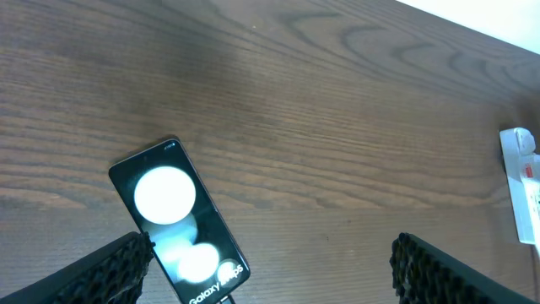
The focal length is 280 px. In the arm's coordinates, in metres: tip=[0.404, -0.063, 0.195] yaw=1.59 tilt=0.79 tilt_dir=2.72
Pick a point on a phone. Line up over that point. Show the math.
Phone: pixel (160, 187)
Where the gripper would land: (192, 229)
Gap right in the image ≈ -0.033 m
Gap up in the image ≈ 0.040 m
Image right, in the arm's axes = (cos(yaw), sin(yaw)) = (cos(1.59), sin(1.59)) = (-0.019, 1.000)
Image up, in the arm's axes = (-sin(yaw), cos(yaw)) = (-1.000, -0.019)
Move = gap right × image right + gap up × image up = -0.033 × (-0.019, 1.000) + 0.040 × (-1.000, -0.019) = (-0.039, -0.034) m
Goal = tip + move = (0.404, -0.063) + (-0.039, -0.034) = (0.365, -0.097) m
Length of the move = √((-0.039)² + (-0.034)²) = 0.052 m
Lined up before moving (within 0.02 m)? 0.052 ≥ 0.02, so no
